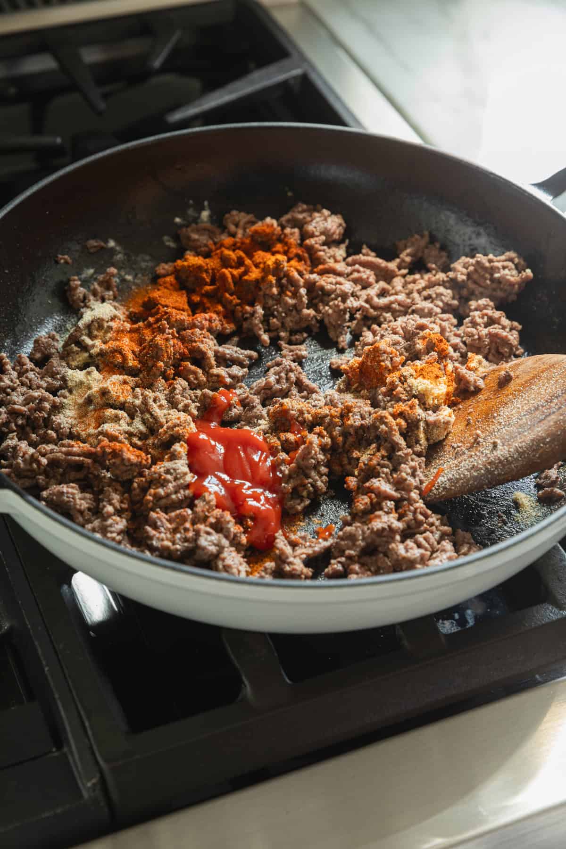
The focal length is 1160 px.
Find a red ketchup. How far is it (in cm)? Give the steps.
Location: (236, 472)
Opposite edges: (205, 412), (271, 545)
Span in pixels = √((271 - 205)² + (545 - 412)²) = 148 px
Physical span ≈ 6.9 cm
Distance from the camera = focal length × physical span / span in pixels = 1160 × 6.9 / 148 = 54.1 cm
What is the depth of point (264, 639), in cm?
48.5
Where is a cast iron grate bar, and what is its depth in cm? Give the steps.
Location: (239, 90)
Opposite edges: (164, 120), (300, 63)
Span in pixels = √((300 - 164)² + (120 - 63)²) = 147 px
Physical span ≈ 8.9 cm
Distance from the camera = focal length × physical span / span in pixels = 1160 × 8.9 / 147 = 70.2 cm
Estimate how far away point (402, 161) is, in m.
0.646
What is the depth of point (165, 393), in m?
0.572
